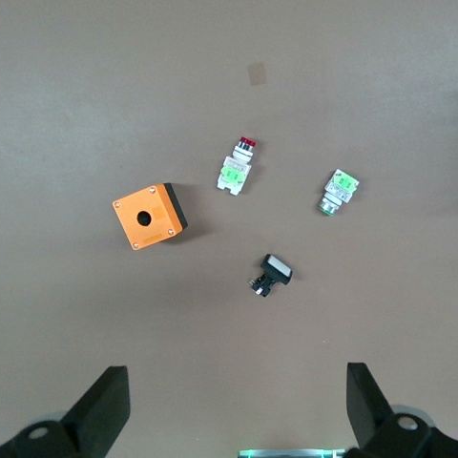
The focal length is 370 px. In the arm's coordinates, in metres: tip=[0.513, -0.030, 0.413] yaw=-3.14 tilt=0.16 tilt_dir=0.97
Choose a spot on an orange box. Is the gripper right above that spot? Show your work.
Orange box: pixel (151, 217)
Spot straight below the gripper: (281, 212)
Offset right in the picture ≈ -0.187 m
Offset up in the picture ≈ 0.004 m
Picture right, in the arm's axes = (cos(yaw), sin(yaw)) = (cos(-3.14), sin(-3.14)) = (-1.000, -0.002)
Picture up, in the arm's axes = (-sin(yaw), cos(yaw)) = (0.002, -1.000)
Move = offset right · picture right + offset up · picture up = -0.187 · (-1.000, -0.002) + 0.004 · (0.002, -1.000) = (0.187, -0.004) m
Goal = tip + move = (0.513, -0.030) + (0.187, -0.004) = (0.700, -0.034) m
Length of the move = √(0.187² + (-0.004)²) = 0.187 m
Lined up (within 0.02 m)? 0.187 ≥ 0.02, so no
